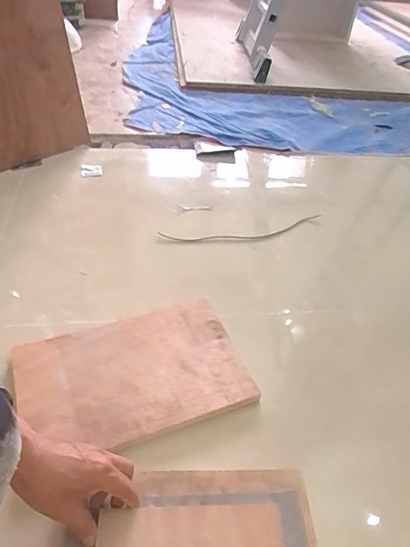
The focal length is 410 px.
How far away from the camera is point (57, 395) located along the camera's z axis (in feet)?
1.870

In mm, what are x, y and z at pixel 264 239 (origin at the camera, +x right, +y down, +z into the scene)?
(132, -76, 909)

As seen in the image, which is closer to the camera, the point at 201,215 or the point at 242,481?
the point at 242,481

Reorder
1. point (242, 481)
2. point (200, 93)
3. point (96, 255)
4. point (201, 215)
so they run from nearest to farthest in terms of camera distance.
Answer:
point (242, 481)
point (96, 255)
point (201, 215)
point (200, 93)

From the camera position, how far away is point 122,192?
100.2 centimetres

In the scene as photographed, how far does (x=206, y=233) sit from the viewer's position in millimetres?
889

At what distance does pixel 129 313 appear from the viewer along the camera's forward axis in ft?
2.306

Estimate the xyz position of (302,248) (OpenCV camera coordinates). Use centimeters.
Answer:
(21.8, -5.7, 91.4)

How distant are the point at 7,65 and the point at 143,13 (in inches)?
66.70

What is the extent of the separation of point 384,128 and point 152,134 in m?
0.795

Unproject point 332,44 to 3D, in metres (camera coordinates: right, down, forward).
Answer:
(0.561, -1.013, 1.803)

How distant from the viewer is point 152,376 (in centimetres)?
61.2

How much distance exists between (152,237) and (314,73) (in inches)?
44.48

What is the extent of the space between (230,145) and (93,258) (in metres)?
0.580

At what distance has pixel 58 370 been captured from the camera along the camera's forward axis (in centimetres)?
59.6

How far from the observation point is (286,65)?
1.642 meters

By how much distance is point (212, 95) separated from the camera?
1.401m

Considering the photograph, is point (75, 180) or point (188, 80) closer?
point (75, 180)

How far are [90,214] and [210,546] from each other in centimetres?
69.4

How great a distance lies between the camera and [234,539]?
17.69 inches

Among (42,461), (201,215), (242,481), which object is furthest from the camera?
(201,215)

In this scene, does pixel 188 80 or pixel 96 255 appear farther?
pixel 188 80

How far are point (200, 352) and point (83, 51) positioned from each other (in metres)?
1.528
